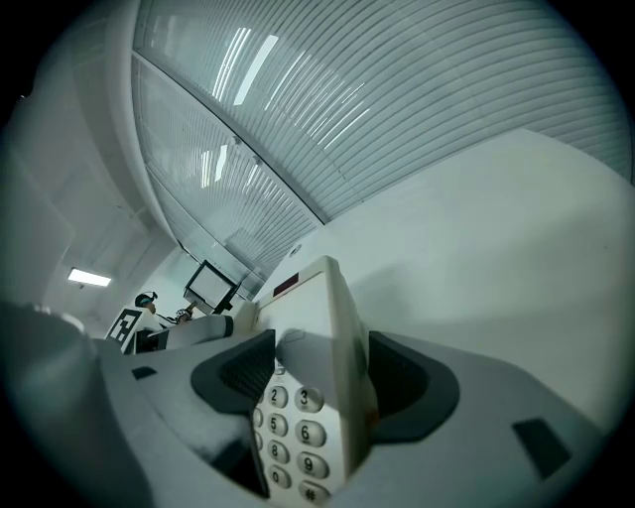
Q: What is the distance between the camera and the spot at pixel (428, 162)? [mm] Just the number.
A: 284
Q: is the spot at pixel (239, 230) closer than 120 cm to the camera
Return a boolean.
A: true
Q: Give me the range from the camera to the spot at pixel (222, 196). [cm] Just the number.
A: 72.2
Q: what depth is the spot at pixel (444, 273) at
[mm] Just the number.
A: 131
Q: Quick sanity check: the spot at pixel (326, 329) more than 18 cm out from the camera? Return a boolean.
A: false
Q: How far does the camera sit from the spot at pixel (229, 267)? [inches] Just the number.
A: 69.4
